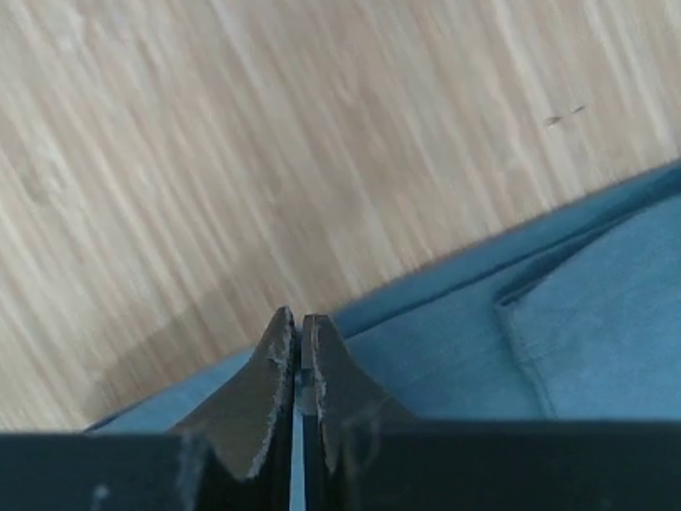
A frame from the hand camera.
**If you stretched a string from the surface at column 517, row 186 straight to the surface at column 32, row 285, how long would it be in centimetres?**
15.2 centimetres

**Report the depth value at the surface at column 238, row 104. (in centimetres)**
19.3 centimetres

**does the camera sit more than 9.8 centimetres from the surface at column 32, row 285
Return a boolean.**
True

**What's the depth of the surface at column 134, row 57 in this frame in centimetres?**
18.7 centimetres

**What is the true 3D distance from the surface at column 596, row 263 to the surface at column 134, row 57 in centimetres?**
15.5 centimetres

**Calculate the distance from the surface at column 459, row 406 to the surface at column 238, row 104. (in centimetres)**
11.9 centimetres

**How far away from the viewer does the surface at column 517, row 186 sit in centimetres?**
20.8 centimetres

